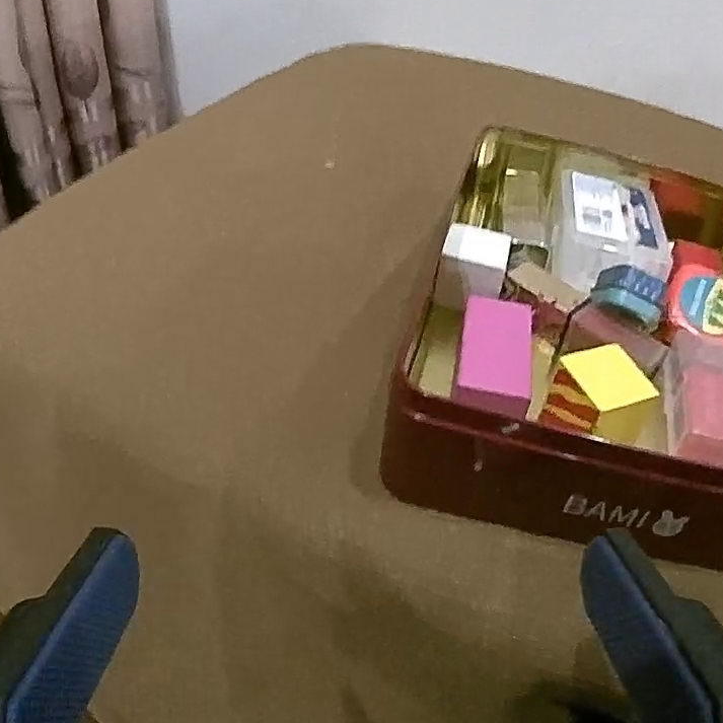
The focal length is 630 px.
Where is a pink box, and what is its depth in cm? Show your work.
Pixel: (497, 329)
Edge pixels: (458, 351), (531, 362)
Apparent span = √((531 − 458)² + (362 − 351)²) = 74 px
Real span ≈ 3.2 cm
Distance = focal length × real span ÷ apparent span = 630 × 3.2 ÷ 74 = 27.2 cm
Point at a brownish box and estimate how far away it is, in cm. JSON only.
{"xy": [452, 456], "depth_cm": 20.5}
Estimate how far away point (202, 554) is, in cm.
24.7
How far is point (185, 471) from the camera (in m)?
0.242
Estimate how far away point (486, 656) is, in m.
0.205
